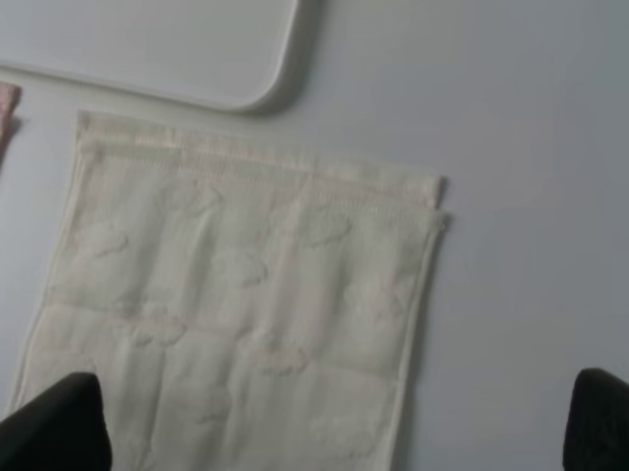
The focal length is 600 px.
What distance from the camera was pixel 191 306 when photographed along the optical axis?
0.395 metres

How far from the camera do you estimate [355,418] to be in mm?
371

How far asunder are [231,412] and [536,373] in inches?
7.46

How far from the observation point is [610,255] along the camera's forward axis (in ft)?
1.210

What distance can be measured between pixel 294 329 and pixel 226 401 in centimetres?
6.3

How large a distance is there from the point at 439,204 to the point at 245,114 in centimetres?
14.6

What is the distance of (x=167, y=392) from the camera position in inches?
15.28

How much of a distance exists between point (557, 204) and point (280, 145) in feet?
0.598

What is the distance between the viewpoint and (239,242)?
0.398 metres

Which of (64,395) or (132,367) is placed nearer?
(64,395)

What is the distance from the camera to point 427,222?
0.384 meters

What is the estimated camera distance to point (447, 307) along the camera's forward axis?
377mm

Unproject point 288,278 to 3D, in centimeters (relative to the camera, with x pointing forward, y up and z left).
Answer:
(39.0, -2.6, 1.8)

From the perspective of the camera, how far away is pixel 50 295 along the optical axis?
41.0 centimetres

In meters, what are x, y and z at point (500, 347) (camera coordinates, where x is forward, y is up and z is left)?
(0.370, -0.068, -0.113)

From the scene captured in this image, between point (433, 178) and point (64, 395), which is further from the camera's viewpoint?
point (433, 178)

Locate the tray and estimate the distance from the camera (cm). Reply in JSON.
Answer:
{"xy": [148, 50], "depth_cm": 42.9}
